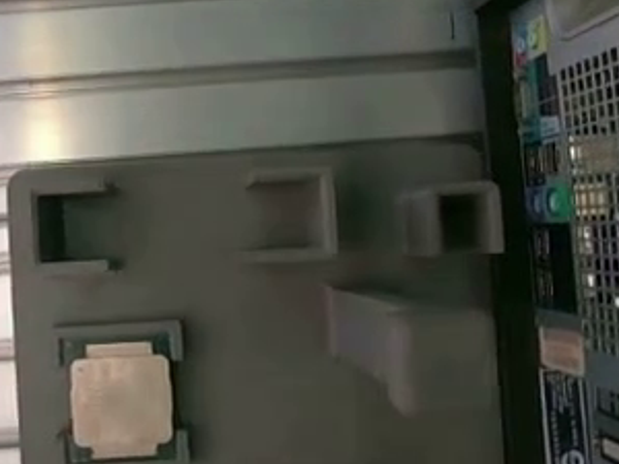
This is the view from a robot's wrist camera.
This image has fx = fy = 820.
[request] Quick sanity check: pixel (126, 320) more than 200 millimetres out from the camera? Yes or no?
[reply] Yes.
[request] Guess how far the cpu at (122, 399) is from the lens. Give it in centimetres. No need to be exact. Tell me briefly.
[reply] The cpu at (122, 399) lies at roughly 35 centimetres from the camera.
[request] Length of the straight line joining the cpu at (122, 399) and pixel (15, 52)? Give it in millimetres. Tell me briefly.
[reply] The distance separating the cpu at (122, 399) and pixel (15, 52) is roughly 164 millimetres.
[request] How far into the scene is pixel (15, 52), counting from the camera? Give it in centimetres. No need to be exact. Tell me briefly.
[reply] In camera coordinates, pixel (15, 52) has a depth of 36 centimetres.
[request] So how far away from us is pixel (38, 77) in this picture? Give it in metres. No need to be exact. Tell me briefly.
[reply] Measured from the camera, pixel (38, 77) is 0.36 metres away.
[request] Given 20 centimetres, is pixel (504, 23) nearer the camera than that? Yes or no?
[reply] No.
